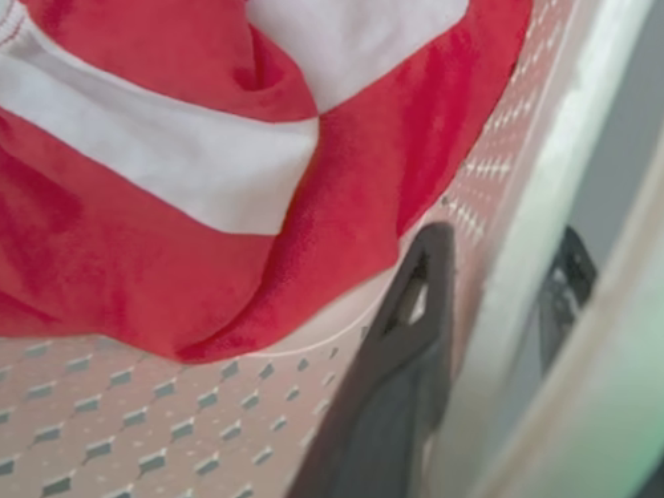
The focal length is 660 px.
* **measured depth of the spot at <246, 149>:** 0.18 m
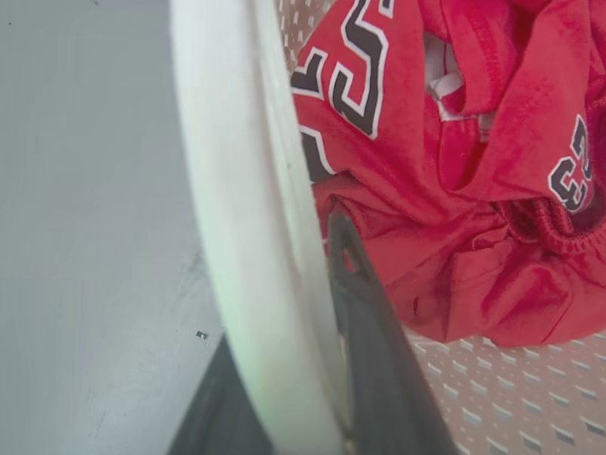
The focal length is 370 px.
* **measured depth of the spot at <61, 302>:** 0.43 m
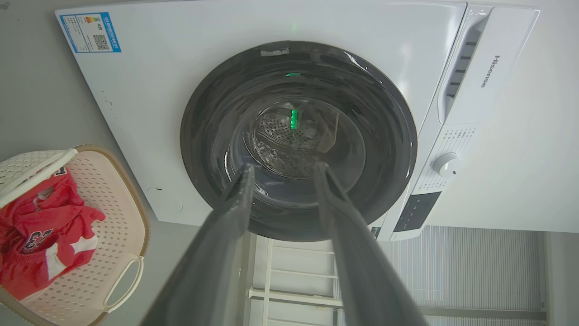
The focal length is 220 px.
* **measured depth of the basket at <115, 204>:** 0.48 m
